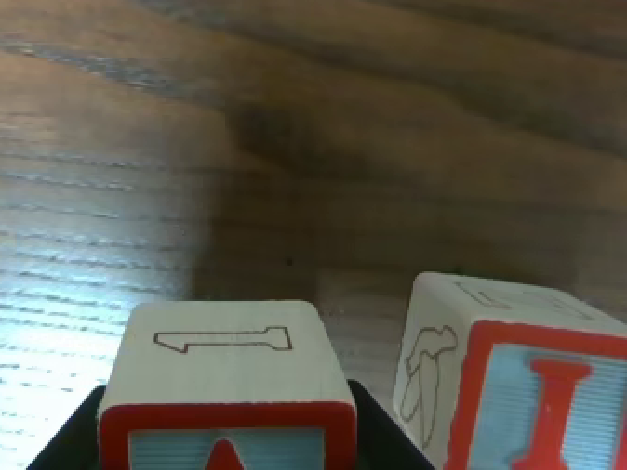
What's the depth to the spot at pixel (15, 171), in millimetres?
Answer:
approx. 114 millimetres
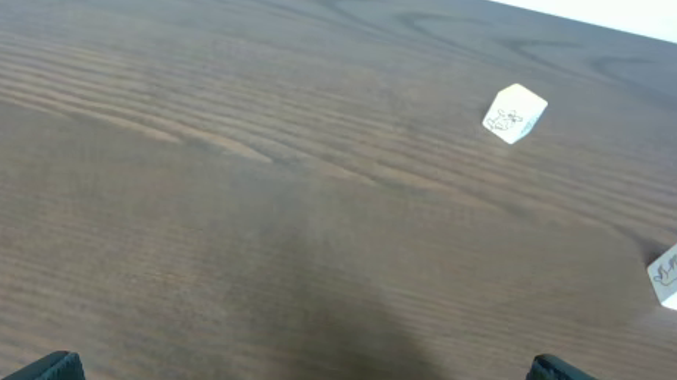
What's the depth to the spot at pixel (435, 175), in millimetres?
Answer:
approx. 340 millimetres
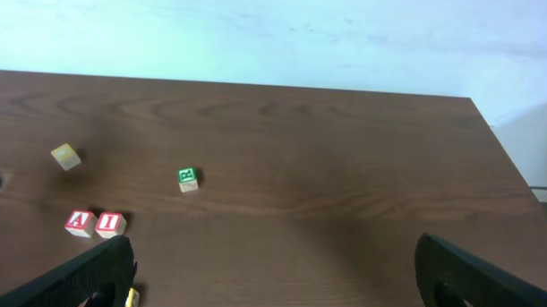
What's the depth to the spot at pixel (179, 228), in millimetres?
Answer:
approx. 477 millimetres
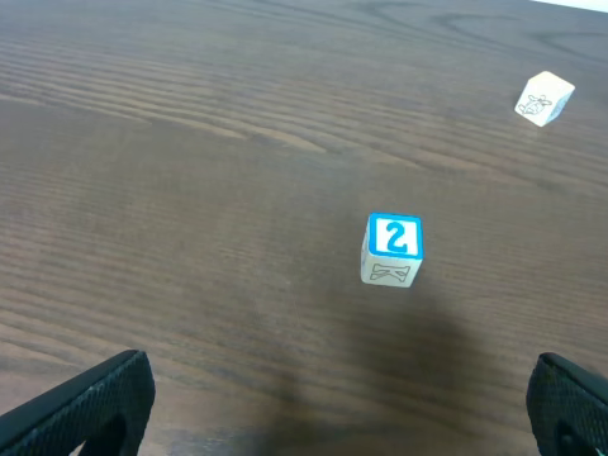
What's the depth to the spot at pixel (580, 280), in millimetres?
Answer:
approx. 244 millimetres
